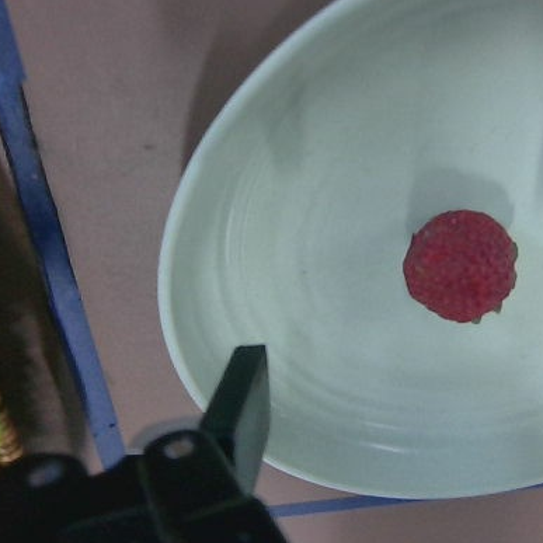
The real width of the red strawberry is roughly 3.4 centimetres.
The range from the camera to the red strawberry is 18.9 centimetres.
